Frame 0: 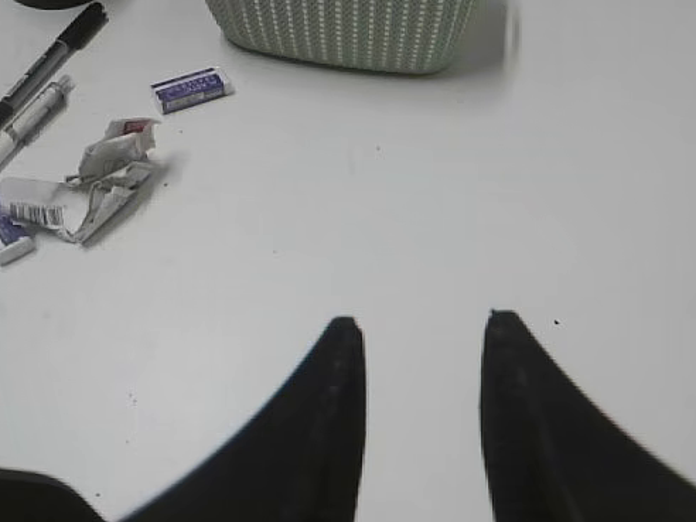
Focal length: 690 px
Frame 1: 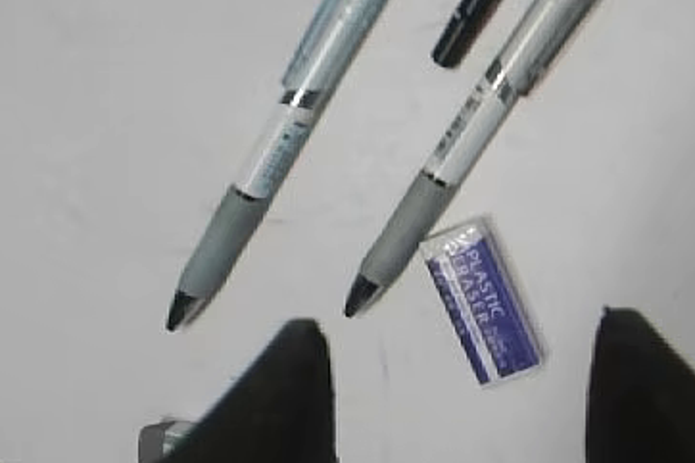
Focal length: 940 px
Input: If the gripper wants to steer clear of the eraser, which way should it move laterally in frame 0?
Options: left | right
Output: right
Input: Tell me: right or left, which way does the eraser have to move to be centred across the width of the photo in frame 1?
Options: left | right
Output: left
